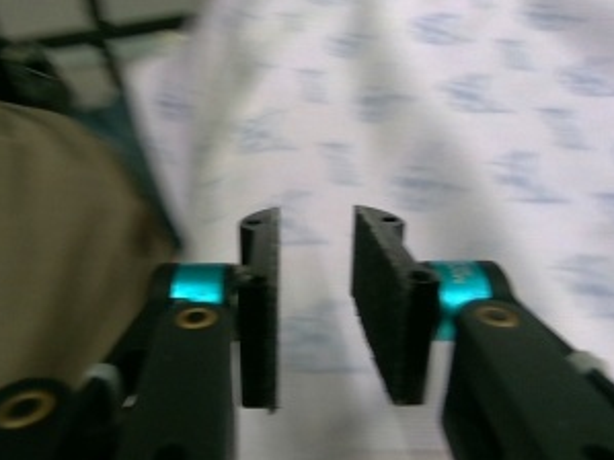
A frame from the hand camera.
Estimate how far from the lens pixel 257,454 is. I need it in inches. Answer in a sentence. That's 5.4 inches.
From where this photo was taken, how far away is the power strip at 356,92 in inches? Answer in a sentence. I don't see the power strip anywhere in the frame.
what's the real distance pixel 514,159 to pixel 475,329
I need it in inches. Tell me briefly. Around 6.0 inches.
